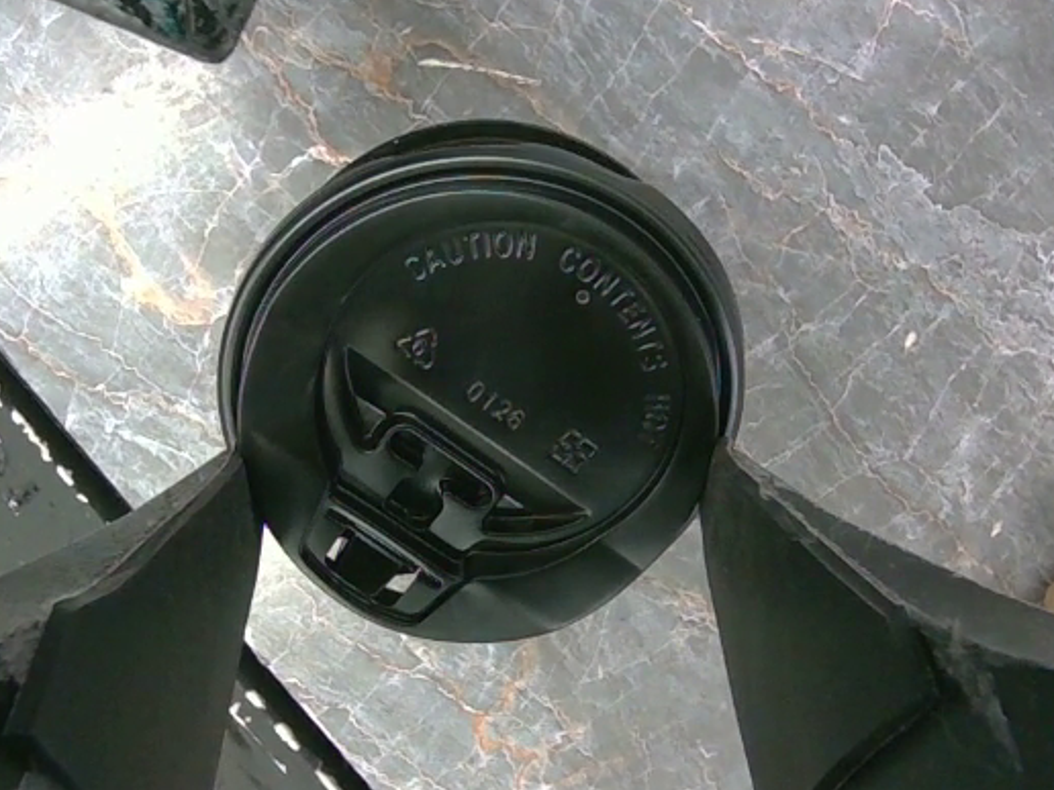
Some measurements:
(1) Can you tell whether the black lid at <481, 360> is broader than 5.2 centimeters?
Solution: yep
